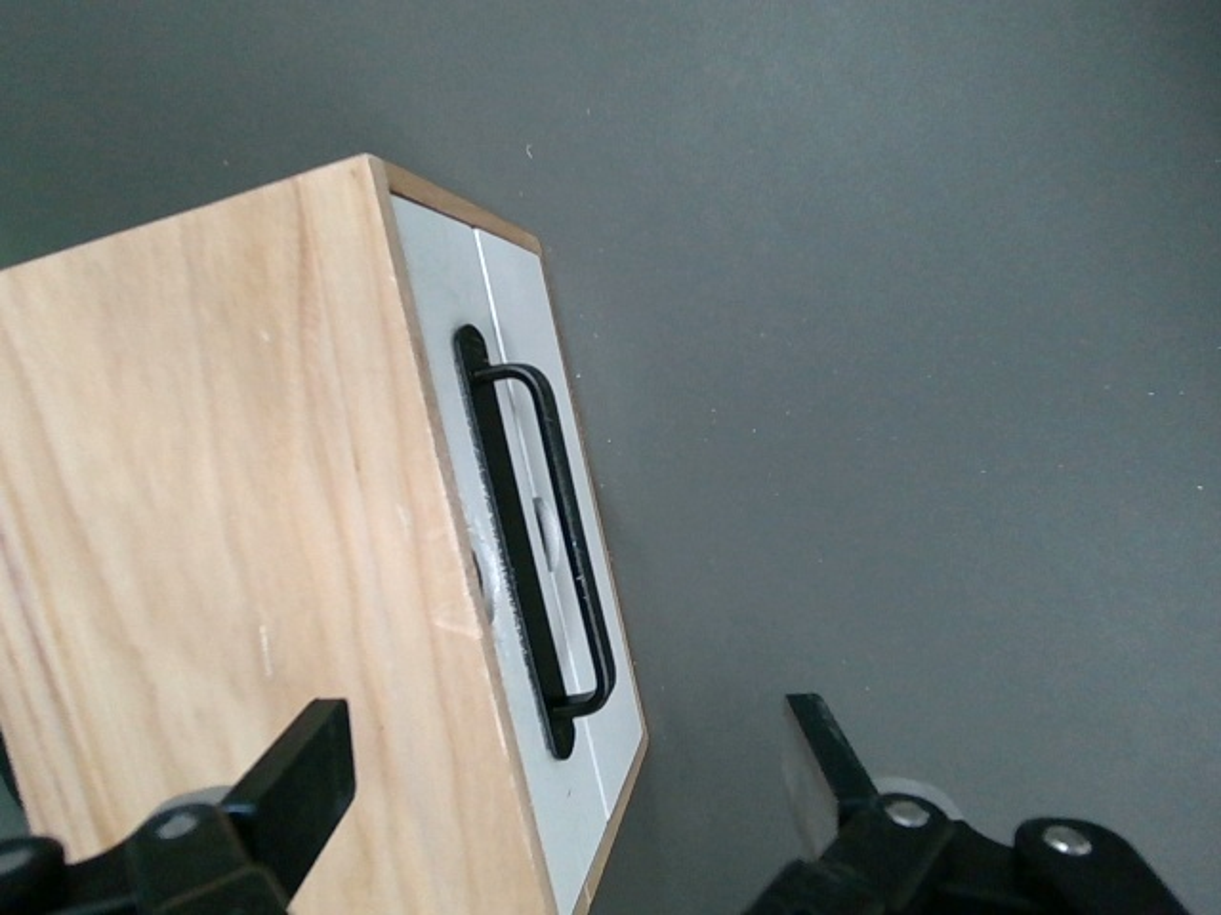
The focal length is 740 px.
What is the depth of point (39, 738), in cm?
35.2
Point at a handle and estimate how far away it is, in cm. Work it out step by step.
Pixel: (481, 376)
Edges: (502, 365), (584, 715)
Span in the image = √((584 − 502)² + (715 − 365)²) = 359 px
Actual span ≈ 16.6 cm
Depth = focal length × actual span / span in the image = 740 × 16.6 / 359 = 34.2 cm
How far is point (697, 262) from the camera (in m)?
0.46
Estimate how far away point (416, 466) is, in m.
0.29
